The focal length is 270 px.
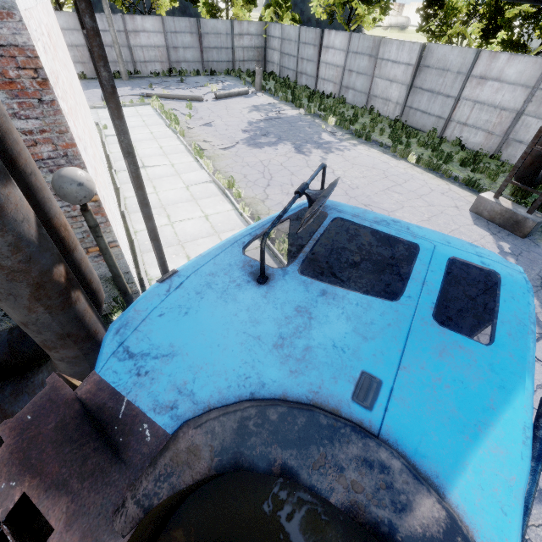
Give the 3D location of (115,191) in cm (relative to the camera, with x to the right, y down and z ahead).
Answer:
(-508, -259, 886)

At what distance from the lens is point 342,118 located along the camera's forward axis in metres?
15.8

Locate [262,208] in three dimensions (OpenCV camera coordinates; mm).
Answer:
(-254, -1967, 8562)

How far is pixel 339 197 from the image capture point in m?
9.33

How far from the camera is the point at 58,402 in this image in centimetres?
147

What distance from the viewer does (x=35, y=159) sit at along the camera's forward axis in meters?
3.40

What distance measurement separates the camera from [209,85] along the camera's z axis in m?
21.0

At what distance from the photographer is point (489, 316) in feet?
7.41

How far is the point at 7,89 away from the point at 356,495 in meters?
4.67

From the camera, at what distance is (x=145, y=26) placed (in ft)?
68.8

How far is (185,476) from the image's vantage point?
1206mm

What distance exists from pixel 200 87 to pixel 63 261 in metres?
22.8

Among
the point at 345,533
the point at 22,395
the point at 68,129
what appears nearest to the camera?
the point at 345,533

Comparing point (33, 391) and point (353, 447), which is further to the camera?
point (33, 391)

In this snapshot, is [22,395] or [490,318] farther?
[22,395]

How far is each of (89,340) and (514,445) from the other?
3475 millimetres

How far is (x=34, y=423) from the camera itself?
141 centimetres

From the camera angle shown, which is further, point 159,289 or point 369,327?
point 159,289

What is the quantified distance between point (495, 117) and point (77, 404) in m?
17.3

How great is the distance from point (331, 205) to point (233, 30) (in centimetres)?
2976

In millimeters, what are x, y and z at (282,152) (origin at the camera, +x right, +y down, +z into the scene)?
(510, -5303, 12078)

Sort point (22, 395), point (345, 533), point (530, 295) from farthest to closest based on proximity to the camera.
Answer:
point (22, 395)
point (530, 295)
point (345, 533)

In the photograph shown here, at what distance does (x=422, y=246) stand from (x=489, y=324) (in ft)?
3.03
